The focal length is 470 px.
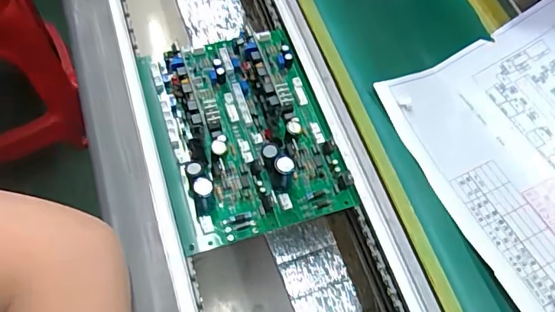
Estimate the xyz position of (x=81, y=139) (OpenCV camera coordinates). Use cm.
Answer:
(-47.6, -4.0, 114.6)

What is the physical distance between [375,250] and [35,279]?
0.224m

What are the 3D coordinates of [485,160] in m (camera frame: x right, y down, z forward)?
(0.165, 0.003, 0.373)

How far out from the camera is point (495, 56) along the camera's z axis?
0.410m

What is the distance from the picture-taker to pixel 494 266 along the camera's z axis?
13.08 inches

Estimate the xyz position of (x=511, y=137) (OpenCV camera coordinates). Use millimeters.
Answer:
(189, -15, 382)

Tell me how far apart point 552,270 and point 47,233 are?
0.327 meters

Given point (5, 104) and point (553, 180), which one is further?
point (5, 104)

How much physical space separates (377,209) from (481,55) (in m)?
0.175

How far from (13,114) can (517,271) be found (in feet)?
3.410

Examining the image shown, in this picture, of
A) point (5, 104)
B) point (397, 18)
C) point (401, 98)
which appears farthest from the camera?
point (5, 104)

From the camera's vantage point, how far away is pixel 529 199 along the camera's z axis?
35.6 cm

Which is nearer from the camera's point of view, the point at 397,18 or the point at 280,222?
the point at 280,222

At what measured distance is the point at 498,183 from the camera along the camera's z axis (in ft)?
1.194

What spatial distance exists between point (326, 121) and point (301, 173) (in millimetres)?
52

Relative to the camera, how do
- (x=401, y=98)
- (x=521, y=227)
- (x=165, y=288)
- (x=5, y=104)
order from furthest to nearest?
(x=5, y=104)
(x=401, y=98)
(x=521, y=227)
(x=165, y=288)

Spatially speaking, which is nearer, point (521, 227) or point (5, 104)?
point (521, 227)

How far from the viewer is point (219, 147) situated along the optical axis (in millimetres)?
351

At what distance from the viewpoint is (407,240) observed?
337mm

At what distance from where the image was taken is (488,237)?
343 mm

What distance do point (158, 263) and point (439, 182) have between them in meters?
0.218

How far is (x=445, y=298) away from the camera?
12.34 inches

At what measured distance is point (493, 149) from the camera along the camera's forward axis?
1.237 ft
